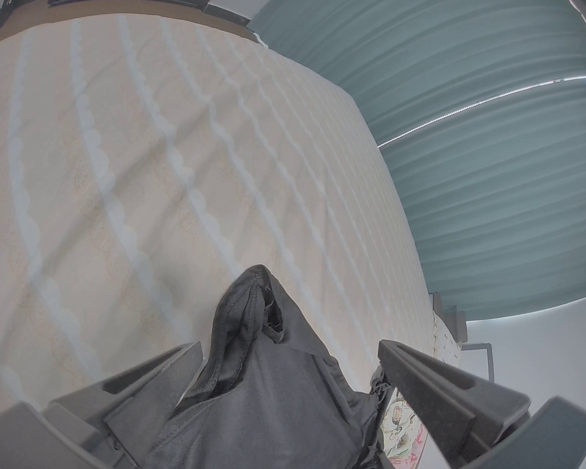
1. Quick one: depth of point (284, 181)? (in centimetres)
28.9 cm
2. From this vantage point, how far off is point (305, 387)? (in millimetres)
205 mm
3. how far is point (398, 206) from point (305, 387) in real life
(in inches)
38.6 in
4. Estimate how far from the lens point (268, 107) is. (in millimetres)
323 mm
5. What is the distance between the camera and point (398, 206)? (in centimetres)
94.3 cm
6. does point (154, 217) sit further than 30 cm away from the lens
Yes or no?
no
